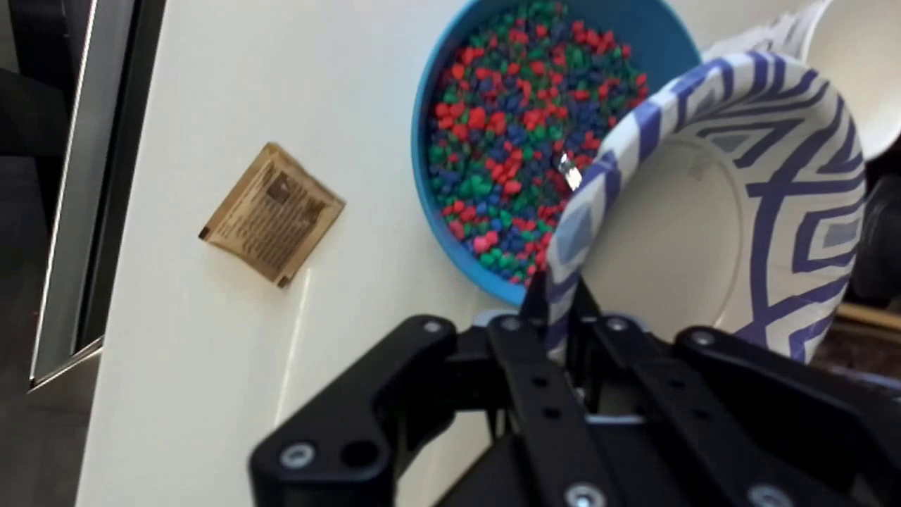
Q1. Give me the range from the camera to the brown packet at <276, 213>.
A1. 27.3 cm.

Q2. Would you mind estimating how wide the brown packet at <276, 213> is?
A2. 5.1 cm.

